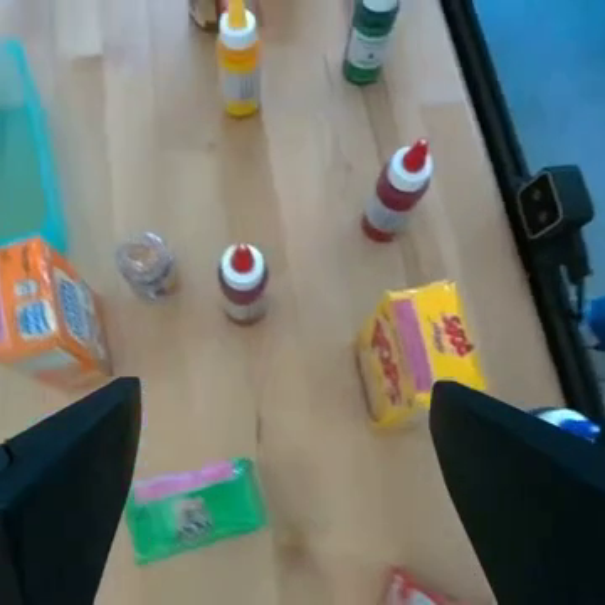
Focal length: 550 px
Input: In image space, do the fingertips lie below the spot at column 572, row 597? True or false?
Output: false
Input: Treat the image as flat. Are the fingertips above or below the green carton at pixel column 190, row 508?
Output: above
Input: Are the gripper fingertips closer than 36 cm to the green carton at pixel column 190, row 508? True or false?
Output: true
